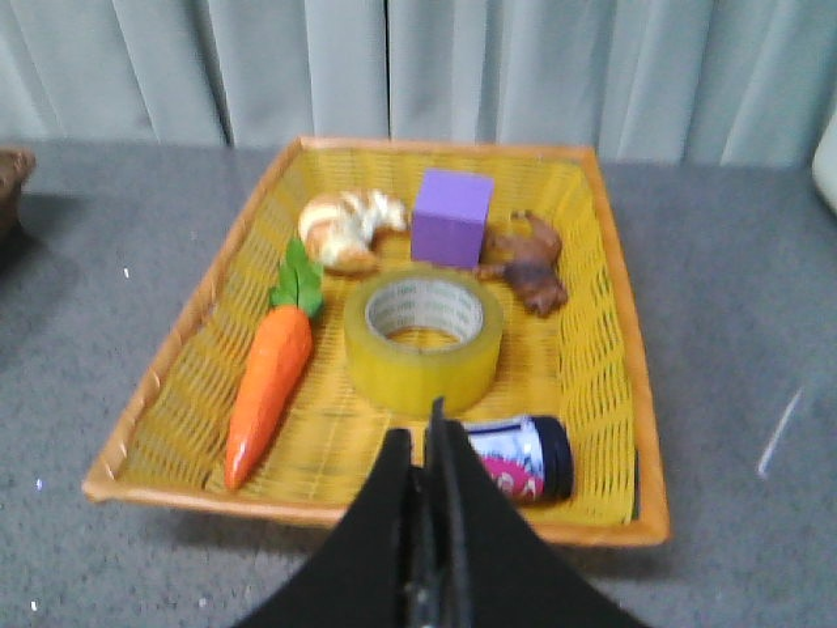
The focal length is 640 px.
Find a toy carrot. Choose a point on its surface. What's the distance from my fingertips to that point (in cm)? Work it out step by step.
Where the fingertips would meet: at (430, 475), depth ≈ 11.7 cm
Toy carrot: at (283, 340), depth ≈ 44.1 cm
Forward = object depth - fingertip depth = 44.1 - 11.7 = 32.4 cm
Right of the fingertips ≈ -9.3 cm
Down from the fingertips ≈ -0.3 cm
Distance = √(forward² + right² + down²) = √(32.4² + (-9.3)² + (-0.3)²) = 33.7 cm
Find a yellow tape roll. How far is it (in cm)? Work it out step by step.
Pixel: (399, 376)
Opposite edges: (345, 340), (500, 340)
Apparent span = 500 - 345 = 155 px
True span ≈ 10.1 cm
Depth = focal length × true span / apparent span = 640 × 10.1 / 155 = 41.7 cm
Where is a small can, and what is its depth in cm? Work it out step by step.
Pixel: (525, 452)
Opposite edges: (514, 417), (526, 501)
Apparent span = √((526 - 514)² + (501 - 417)²) = 85 px
True span ≈ 4.6 cm
Depth = focal length × true span / apparent span = 640 × 4.6 / 85 = 34.6 cm
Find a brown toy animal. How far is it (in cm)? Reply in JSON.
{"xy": [530, 271], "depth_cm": 50.4}
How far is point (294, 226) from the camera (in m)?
0.558
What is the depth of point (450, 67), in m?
0.684
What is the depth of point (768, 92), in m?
0.664
